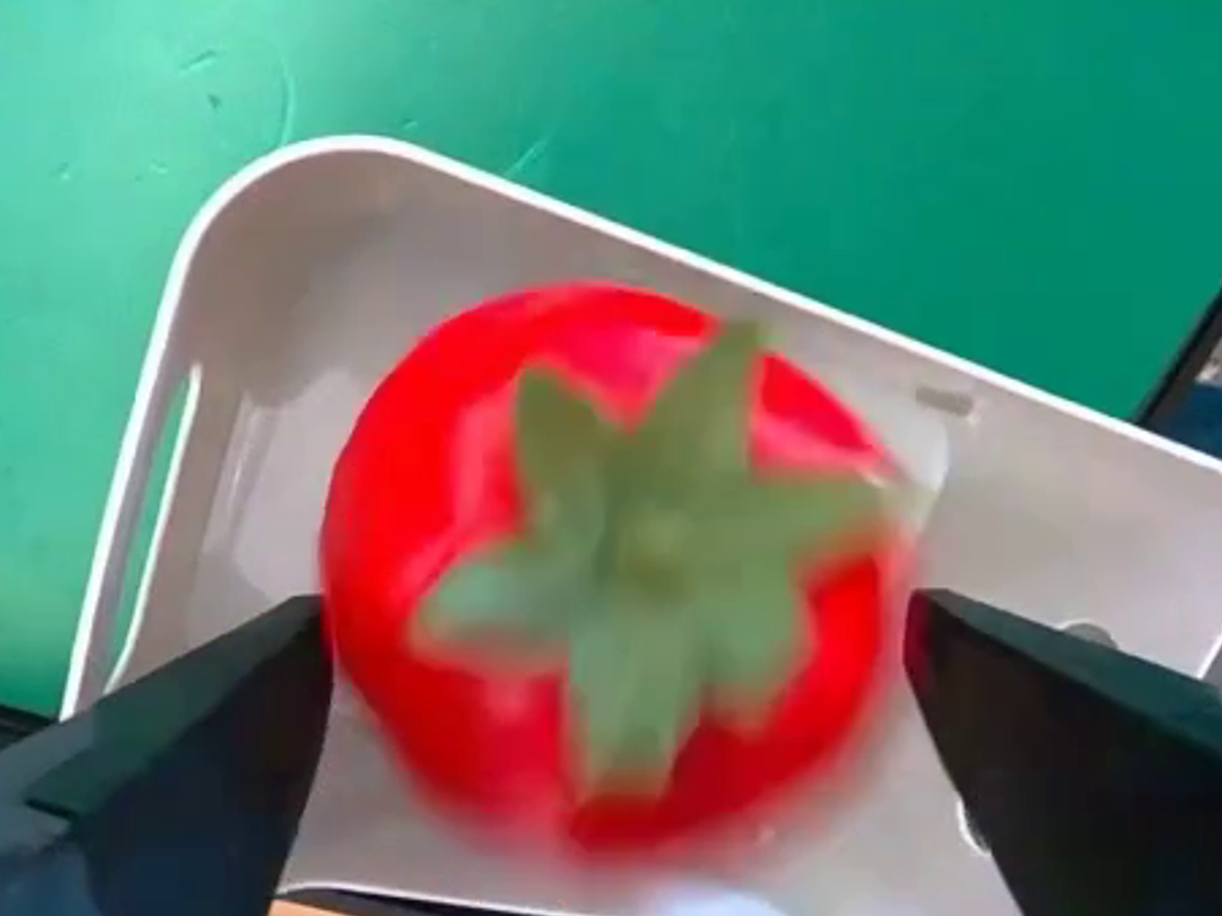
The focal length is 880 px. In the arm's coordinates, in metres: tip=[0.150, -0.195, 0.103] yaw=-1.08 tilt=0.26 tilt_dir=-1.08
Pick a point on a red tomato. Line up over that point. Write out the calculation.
Red tomato: pixel (605, 575)
Going straight down, the gripper lands at: (614, 639)
Offset right in the image ≈ -0.002 m
Offset up in the image ≈ 0.009 m
Image right, in the arm's axes = (cos(yaw), sin(yaw)) = (cos(-1.08), sin(-1.08)) = (0.471, -0.882)
Image up, in the arm's axes = (-sin(yaw), cos(yaw)) = (0.882, 0.471)
Move = offset right × image right + offset up × image up = -0.002 × (0.471, -0.882) + 0.009 × (0.882, 0.471) = (0.007, 0.006) m
Target = tip + move = (0.150, -0.195) + (0.007, 0.006) = (0.157, -0.189) m
Distance to move = √(0.007² + 0.006²) = 0.009 m
Already lined up (within 0.02 m)? 0.009 < 0.02, so yes
